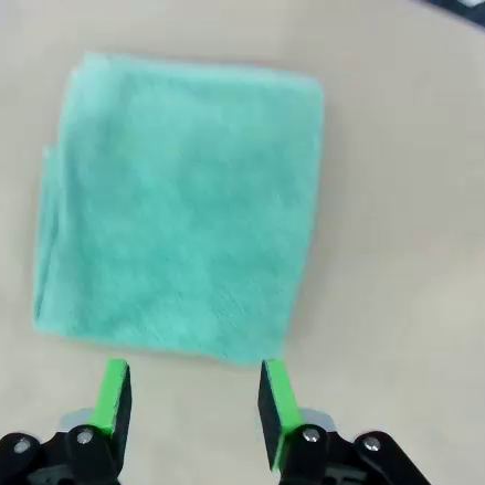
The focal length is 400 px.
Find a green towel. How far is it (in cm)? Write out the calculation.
Pixel: (179, 185)
Edges: (159, 348), (195, 65)
Apparent size = √((195 − 159)² + (348 − 65)²) = 285 px
Actual size ≈ 19.0 cm
Depth = focal length × actual size / apparent size = 400 × 19.0 / 285 = 26.7 cm
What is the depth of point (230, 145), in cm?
24.2
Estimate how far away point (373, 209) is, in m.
0.25
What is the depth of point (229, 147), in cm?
24.2
